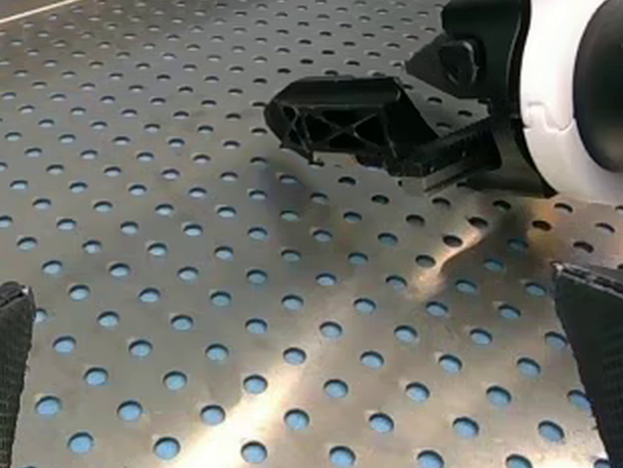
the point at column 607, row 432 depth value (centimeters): 9.9
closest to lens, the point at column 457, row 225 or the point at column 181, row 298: point at column 181, row 298
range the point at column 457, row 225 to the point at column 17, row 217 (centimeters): 14.9
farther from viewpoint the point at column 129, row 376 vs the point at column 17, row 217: point at column 17, row 217
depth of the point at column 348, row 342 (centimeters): 23.0
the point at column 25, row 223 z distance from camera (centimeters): 25.5
